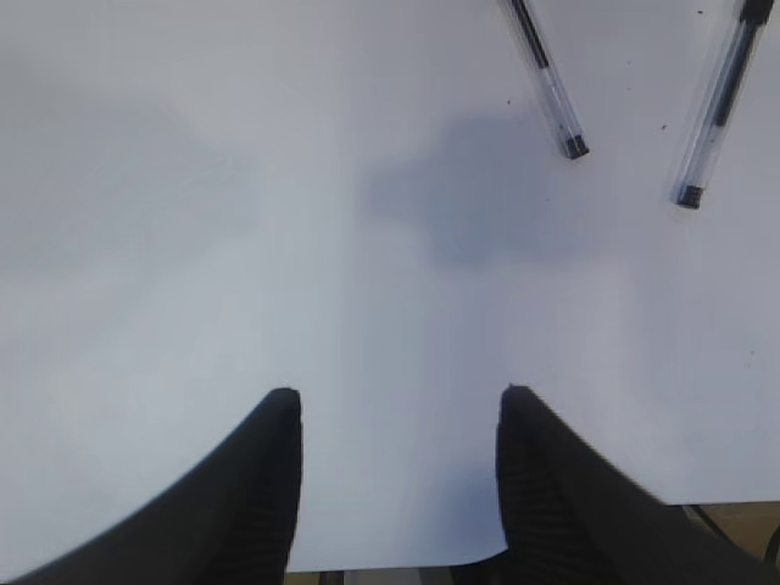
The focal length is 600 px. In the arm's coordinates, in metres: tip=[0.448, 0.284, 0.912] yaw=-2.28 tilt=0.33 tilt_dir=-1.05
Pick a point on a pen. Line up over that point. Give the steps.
Pen: pixel (700, 177)
Spot straight below the gripper: (360, 326)
Error right in the picture: about 0.149 m
Error up in the picture: about 0.066 m
Picture right, in the arm's axes = (cos(yaw), sin(yaw)) = (cos(-2.28), sin(-2.28)) = (-0.651, -0.759)
Picture up, in the arm's axes = (-sin(yaw), cos(yaw)) = (0.759, -0.651)
Move = error right * picture right + error up * picture up = 0.149 * (-0.651, -0.759) + 0.066 * (0.759, -0.651) = (-0.047, -0.156) m
Target = tip + move = (0.448, 0.284) + (-0.047, -0.156) = (0.401, 0.128) m
Length of the move = sqrt((-0.047)^2 + (-0.156)^2) = 0.163 m
Already lined up (within 0.02 m)? 0.163 >= 0.02, so no
